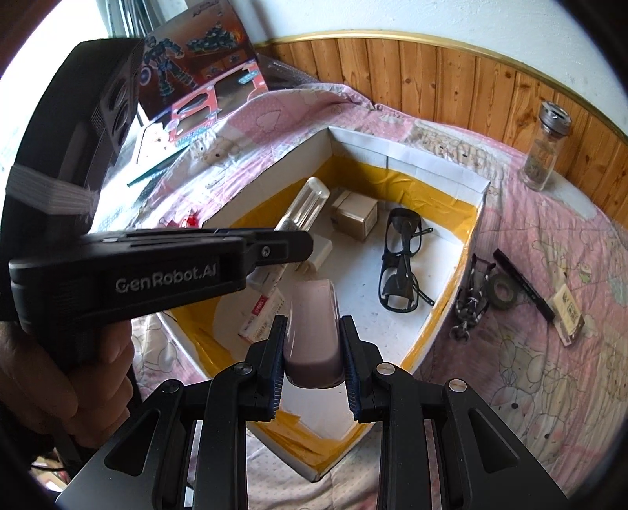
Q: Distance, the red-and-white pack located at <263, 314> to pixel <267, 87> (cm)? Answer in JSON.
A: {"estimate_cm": 58.5}
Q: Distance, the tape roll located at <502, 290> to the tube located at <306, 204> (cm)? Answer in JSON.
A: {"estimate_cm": 28.1}
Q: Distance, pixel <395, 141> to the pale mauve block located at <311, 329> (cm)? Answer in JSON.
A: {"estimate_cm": 48.7}
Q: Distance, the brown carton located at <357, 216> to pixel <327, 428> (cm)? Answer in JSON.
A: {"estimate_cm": 25.1}
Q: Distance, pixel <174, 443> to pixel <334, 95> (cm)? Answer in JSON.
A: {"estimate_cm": 73.3}
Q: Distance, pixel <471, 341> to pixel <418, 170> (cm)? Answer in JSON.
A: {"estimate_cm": 21.3}
